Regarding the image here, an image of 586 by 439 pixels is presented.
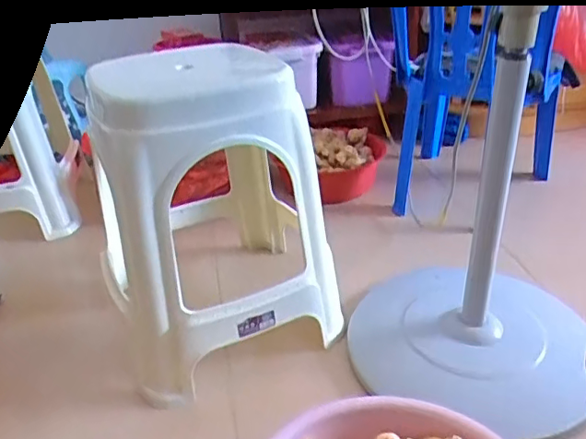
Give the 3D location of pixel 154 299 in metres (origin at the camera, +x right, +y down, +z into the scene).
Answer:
(-0.197, 0.113, 0.775)

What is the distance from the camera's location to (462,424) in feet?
2.023

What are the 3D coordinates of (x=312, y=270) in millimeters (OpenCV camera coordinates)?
(30, 78, 830)

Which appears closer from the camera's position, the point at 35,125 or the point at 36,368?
the point at 36,368

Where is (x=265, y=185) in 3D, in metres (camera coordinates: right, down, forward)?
(-0.052, -0.064, 1.039)

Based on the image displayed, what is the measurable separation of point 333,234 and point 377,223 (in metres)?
0.110

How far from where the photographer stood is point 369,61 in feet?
4.657

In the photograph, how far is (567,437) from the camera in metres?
0.716

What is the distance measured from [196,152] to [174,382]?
1.152ft

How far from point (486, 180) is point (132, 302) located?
668 millimetres

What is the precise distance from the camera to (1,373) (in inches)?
37.45

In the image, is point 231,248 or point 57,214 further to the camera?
point 57,214

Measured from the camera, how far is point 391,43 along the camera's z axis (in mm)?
1294

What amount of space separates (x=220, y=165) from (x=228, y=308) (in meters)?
0.552

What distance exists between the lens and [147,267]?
754 millimetres

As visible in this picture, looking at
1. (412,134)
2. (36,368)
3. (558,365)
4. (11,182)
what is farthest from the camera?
(412,134)

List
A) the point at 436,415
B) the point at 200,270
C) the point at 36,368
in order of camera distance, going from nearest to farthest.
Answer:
the point at 436,415 < the point at 36,368 < the point at 200,270

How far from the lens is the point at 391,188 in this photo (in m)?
1.585

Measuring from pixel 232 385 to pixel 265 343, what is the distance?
10.7cm

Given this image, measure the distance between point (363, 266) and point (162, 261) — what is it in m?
0.640

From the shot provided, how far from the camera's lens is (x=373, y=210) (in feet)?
4.026

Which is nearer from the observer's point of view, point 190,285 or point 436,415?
point 436,415

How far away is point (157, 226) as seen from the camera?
72.0 centimetres
